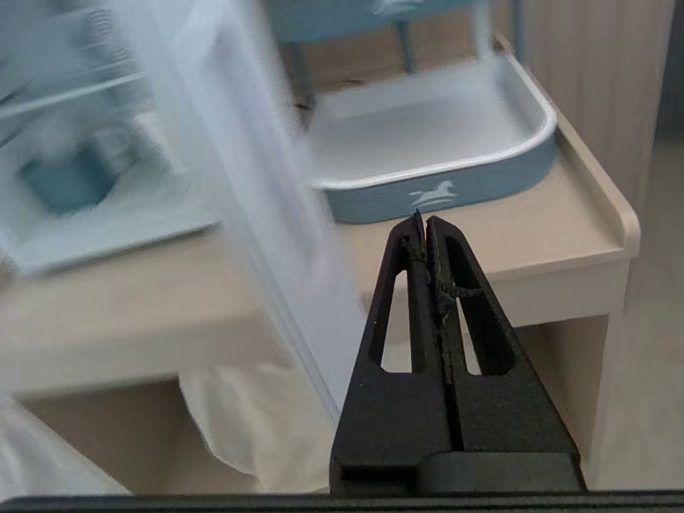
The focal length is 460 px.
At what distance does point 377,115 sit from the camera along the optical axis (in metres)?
0.811

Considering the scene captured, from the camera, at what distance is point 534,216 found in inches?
20.00

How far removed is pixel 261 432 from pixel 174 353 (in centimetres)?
34.3

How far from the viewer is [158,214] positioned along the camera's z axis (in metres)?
0.649

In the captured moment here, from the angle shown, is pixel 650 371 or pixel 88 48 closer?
pixel 88 48

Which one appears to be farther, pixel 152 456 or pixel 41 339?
pixel 152 456

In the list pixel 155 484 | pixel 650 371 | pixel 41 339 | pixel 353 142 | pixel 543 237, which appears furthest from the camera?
pixel 650 371

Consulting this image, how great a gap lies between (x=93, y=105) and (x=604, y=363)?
2.665ft

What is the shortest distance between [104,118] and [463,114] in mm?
556

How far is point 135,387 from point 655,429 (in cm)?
122.2

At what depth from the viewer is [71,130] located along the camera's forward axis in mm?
683

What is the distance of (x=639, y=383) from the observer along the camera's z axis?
1199mm

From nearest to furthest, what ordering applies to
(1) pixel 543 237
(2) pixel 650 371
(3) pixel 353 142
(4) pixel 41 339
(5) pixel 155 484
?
(1) pixel 543 237, (4) pixel 41 339, (3) pixel 353 142, (5) pixel 155 484, (2) pixel 650 371

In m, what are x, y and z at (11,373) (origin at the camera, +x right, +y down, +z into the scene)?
(-0.419, 0.150, 0.633)

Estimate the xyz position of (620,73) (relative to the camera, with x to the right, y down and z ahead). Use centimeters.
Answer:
(62.0, -40.9, 97.6)

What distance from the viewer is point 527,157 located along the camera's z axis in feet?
1.732

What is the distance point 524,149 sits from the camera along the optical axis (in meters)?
0.518

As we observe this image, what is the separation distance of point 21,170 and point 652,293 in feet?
5.203

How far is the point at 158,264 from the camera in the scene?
25.48 inches

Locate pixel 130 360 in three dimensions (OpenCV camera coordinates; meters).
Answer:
(-0.258, 0.127, 0.597)

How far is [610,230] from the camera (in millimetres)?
453

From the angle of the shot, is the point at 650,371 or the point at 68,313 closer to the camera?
the point at 68,313

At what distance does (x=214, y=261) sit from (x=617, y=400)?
1102 mm
